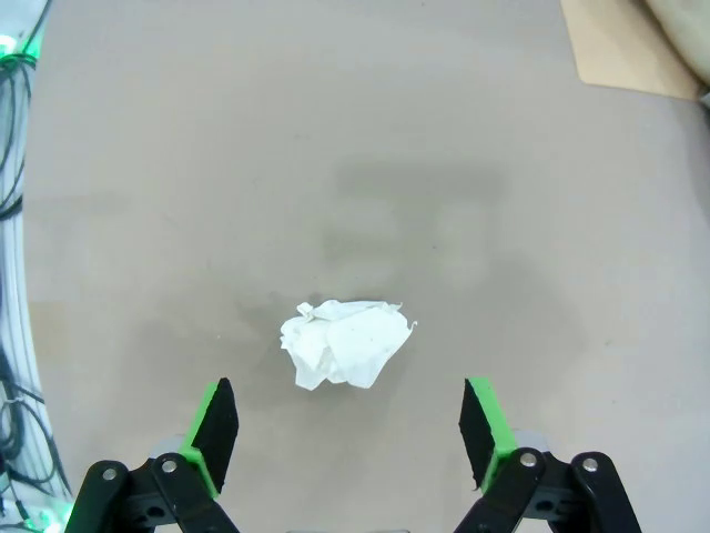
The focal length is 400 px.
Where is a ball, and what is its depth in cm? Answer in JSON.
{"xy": [343, 343], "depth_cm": 16.8}
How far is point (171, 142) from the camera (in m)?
0.20
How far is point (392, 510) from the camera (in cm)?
20.6
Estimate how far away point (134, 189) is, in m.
0.20
